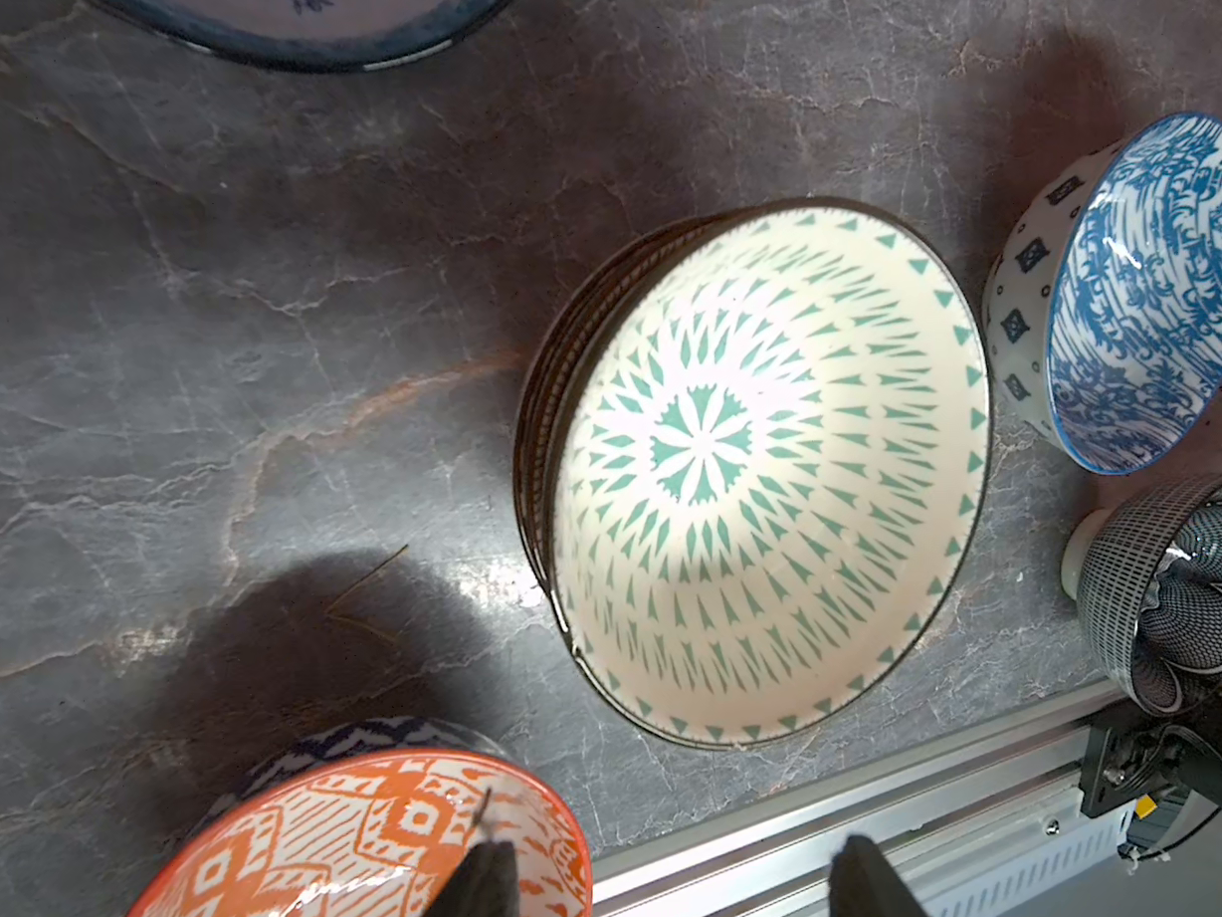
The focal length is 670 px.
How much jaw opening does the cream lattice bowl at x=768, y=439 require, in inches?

4.4 in.

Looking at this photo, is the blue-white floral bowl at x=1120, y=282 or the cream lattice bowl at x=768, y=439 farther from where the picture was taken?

The blue-white floral bowl.

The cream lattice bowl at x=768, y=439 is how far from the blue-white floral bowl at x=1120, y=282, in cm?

20.0 cm.

